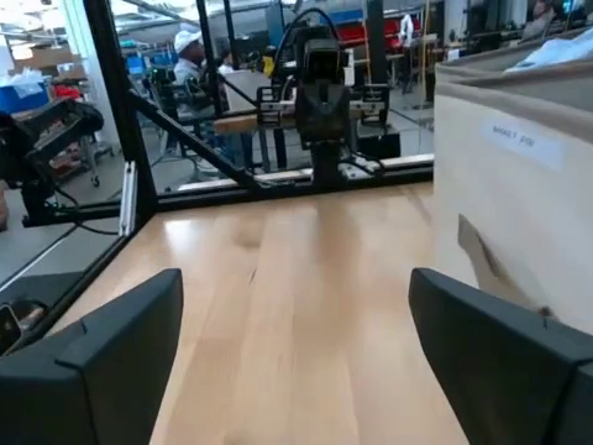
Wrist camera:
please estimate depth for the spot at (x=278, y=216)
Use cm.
Around 68.7 centimetres

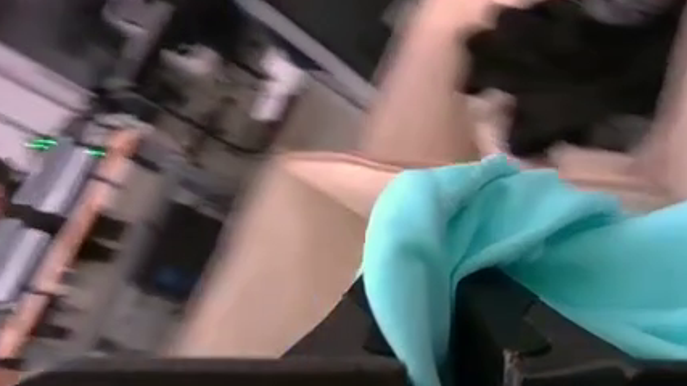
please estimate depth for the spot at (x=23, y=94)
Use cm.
Around 308.7 centimetres

